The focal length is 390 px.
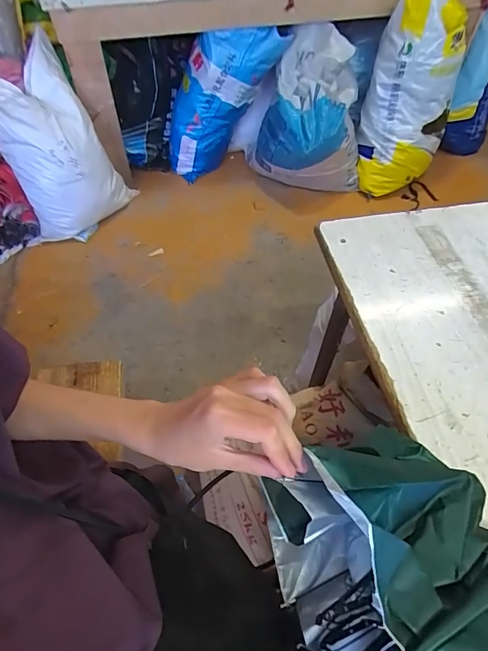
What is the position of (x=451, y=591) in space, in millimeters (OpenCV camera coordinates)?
(145, 187, 276)

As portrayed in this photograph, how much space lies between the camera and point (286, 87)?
1775 millimetres

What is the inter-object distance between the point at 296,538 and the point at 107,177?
1.69 meters

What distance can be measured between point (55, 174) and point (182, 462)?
1.61 m

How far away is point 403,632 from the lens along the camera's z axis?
0.25 meters

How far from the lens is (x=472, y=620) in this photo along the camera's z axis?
256 mm

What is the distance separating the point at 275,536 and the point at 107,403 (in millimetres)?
196

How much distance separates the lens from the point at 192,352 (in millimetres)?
1403

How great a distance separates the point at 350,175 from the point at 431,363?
5.275 feet

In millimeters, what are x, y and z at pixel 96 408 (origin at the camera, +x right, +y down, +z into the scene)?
(-134, 76, 338)

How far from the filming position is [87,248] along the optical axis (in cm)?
170.8

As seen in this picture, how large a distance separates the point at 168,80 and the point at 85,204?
35.47 inches

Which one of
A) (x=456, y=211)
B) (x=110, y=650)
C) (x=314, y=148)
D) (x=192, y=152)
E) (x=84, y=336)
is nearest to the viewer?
(x=110, y=650)

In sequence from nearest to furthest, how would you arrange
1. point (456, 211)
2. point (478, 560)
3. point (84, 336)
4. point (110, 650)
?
point (110, 650) < point (478, 560) < point (456, 211) < point (84, 336)

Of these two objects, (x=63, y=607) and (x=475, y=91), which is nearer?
(x=63, y=607)

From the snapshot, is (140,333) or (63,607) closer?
(63,607)

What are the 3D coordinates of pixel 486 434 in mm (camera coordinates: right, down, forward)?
(259, 118, 429)

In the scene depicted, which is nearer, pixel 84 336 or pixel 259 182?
pixel 84 336

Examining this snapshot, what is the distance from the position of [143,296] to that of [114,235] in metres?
0.47

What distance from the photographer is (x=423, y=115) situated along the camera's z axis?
174.7 cm

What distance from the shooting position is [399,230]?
619 mm

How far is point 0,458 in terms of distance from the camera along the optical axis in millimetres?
298

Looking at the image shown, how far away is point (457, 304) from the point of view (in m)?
0.54
